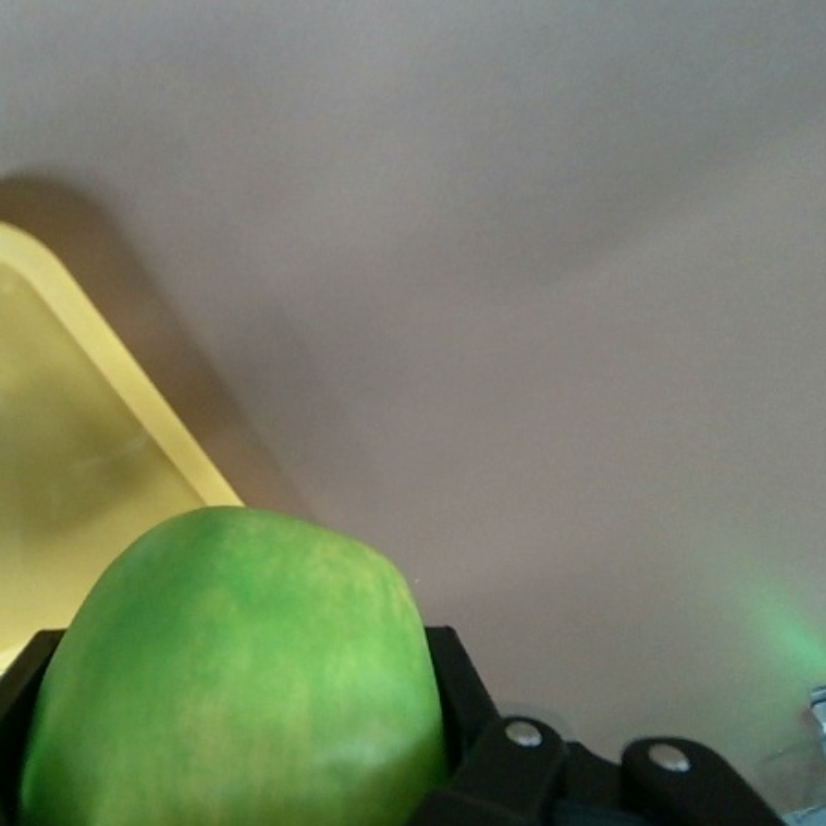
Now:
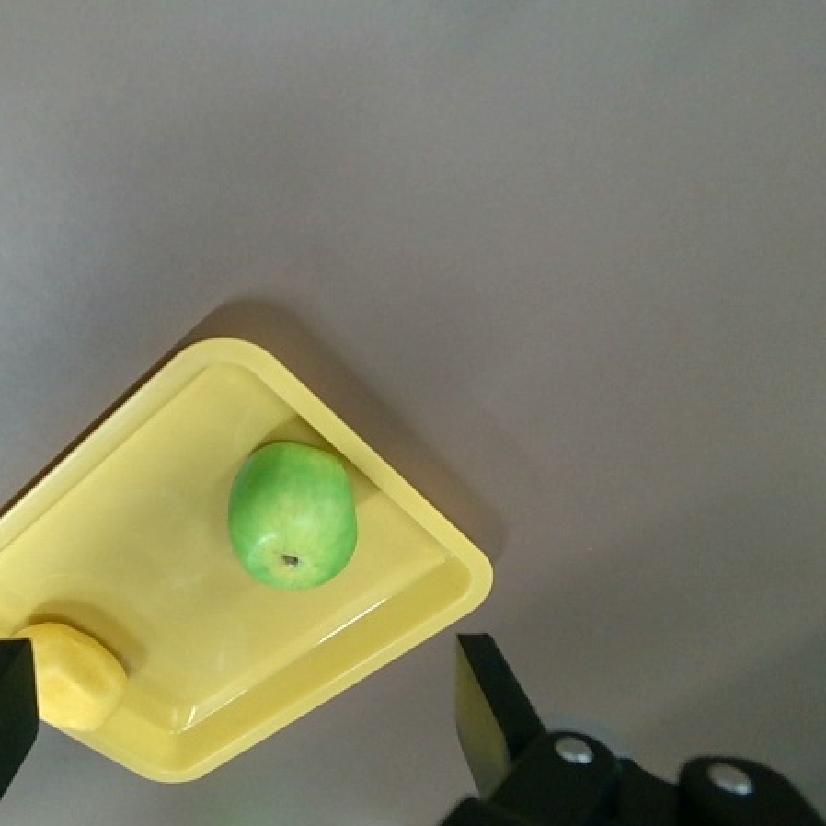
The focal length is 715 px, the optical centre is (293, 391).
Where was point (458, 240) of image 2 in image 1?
[353, 172]
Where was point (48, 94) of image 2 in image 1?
out of view
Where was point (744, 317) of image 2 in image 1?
[651, 356]
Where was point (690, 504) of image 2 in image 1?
[535, 554]
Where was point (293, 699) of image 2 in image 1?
hidden
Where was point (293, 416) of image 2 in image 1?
[88, 356]
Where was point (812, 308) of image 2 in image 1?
[721, 363]
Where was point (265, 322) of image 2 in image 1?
[71, 219]
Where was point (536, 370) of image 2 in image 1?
[408, 365]
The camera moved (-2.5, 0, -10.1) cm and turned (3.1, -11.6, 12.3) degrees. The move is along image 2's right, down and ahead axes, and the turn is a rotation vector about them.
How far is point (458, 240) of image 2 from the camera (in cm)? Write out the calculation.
Match in image 1: (353, 172)
Lens distortion: small
With the camera's turn undone = (353, 172) rotated by (-3.1, 11.6, -12.3) degrees = (454, 184)
Parallax in y = 184 - 240 = -56 px
Pixels from centre = 184 - 391 = -207 px
Depth = (focal length * move down - pixels from centre * move ahead) / parallax = (715 * 0 - (-207) * (-10.1)) / (-56) = (0 - 2090.7) / (-56) = -2090.7 / (-56) = 37.3 cm
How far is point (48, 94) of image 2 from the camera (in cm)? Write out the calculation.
Match in image 1: out of view, so can't triangulate
Depth by eye: about 34.1 cm
